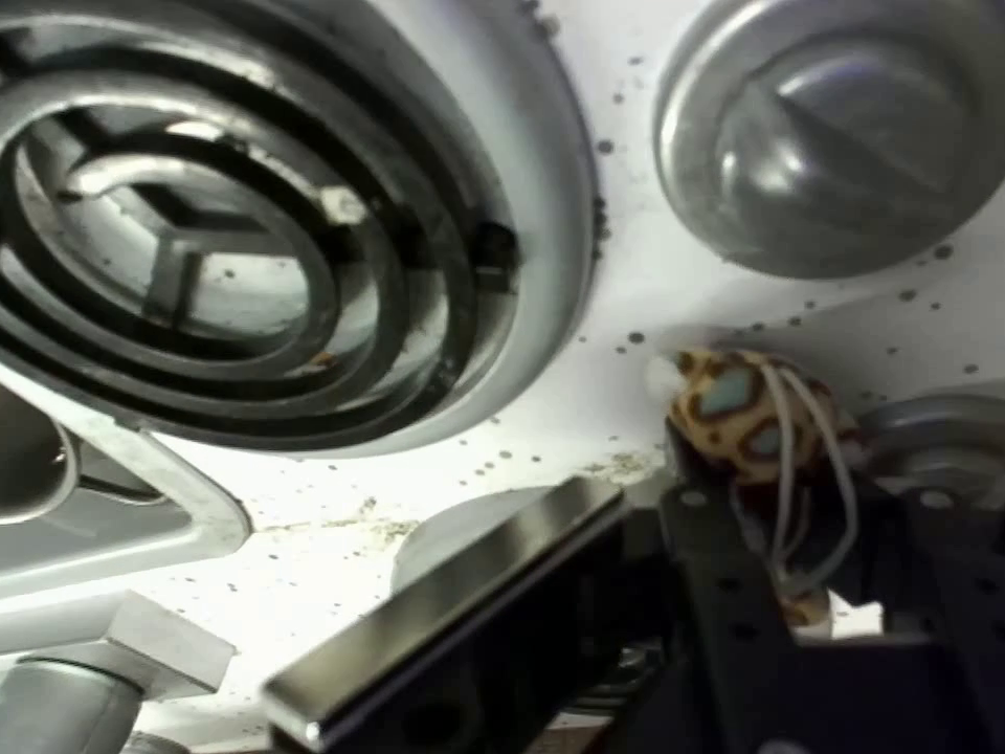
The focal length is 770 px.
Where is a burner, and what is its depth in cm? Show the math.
Location: (249, 252)
Opposite edges: (4, 223), (504, 228)
Size in the image = √((504 − 4)² + (228 − 223)²) = 500 px
Actual size ≈ 8.6 cm
Depth = focal length × actual size ÷ size in the image = 770 × 8.6 ÷ 500 = 13.2 cm
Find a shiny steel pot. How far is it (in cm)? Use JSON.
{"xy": [26, 488], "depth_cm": 21.2}
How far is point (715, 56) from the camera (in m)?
0.103
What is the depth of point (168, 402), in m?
0.151
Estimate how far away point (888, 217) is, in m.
0.115
